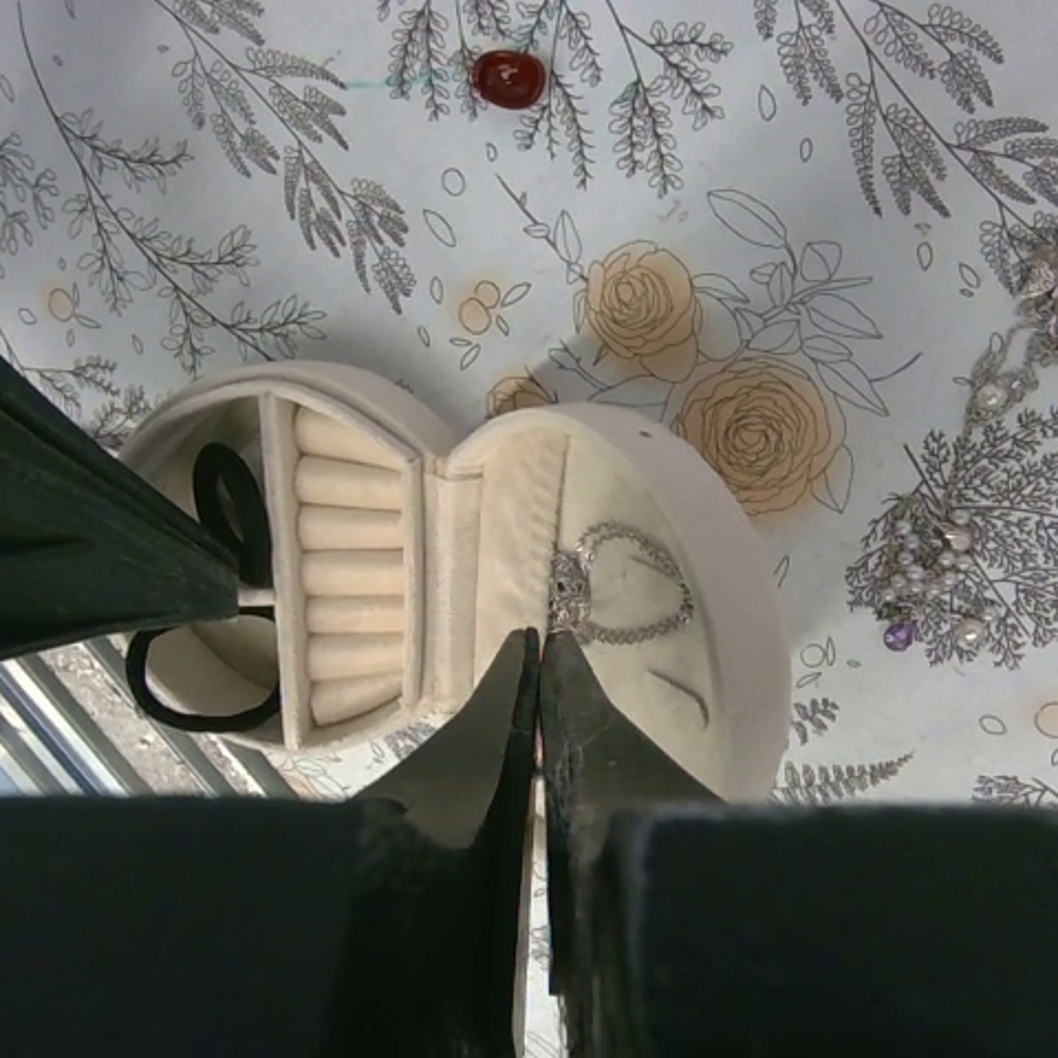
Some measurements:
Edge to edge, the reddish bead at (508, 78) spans 12 mm.
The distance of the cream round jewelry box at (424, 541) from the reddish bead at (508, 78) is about 108 mm.
